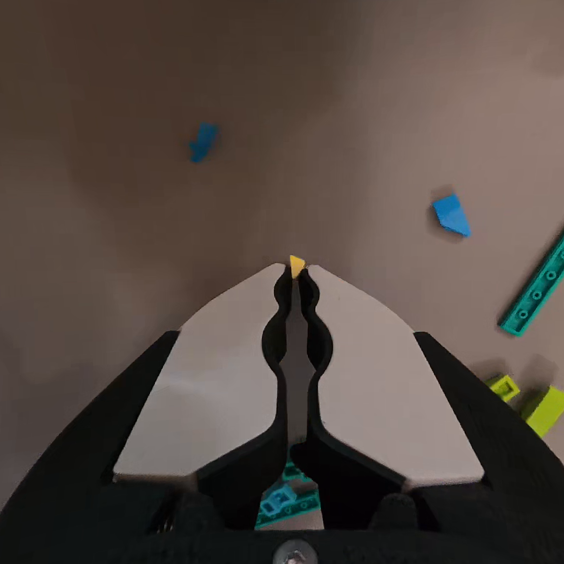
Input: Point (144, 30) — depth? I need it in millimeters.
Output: 149 mm
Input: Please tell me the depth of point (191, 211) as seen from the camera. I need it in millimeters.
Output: 158 mm
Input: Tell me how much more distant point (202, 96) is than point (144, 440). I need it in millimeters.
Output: 78 mm
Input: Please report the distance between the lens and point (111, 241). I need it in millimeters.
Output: 168 mm
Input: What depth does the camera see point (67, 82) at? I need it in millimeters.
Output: 159 mm
